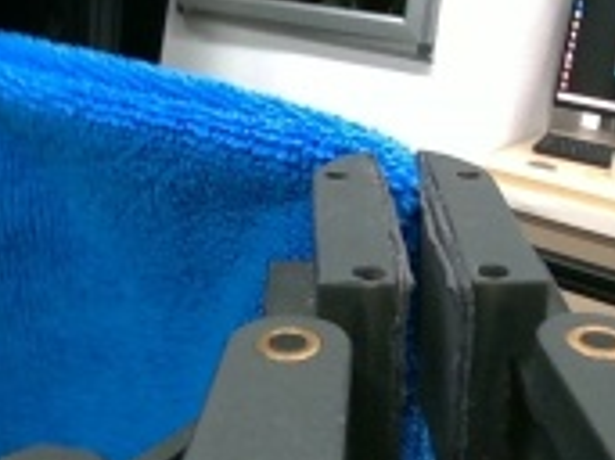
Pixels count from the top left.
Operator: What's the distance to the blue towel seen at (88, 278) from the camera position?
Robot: Looks like 16.6 centimeters.
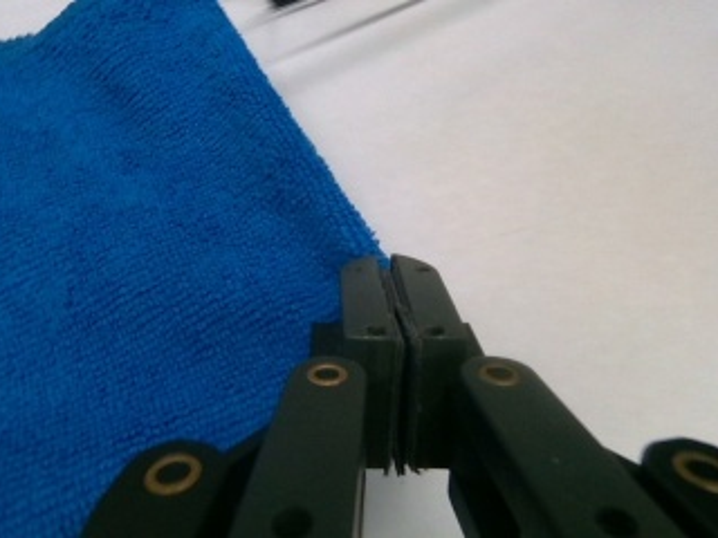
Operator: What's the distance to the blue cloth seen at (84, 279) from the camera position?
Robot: Looks like 10.9 centimeters.
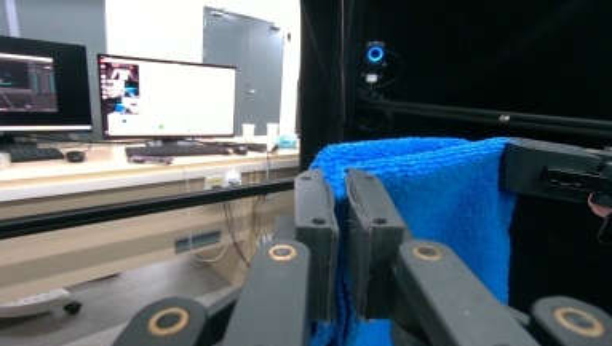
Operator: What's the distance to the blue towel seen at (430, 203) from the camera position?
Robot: Looks like 15.9 centimeters.
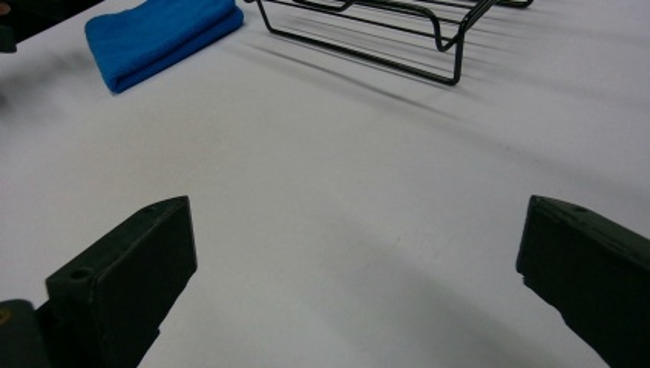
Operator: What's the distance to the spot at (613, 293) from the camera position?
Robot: Looks like 6.4 centimeters.
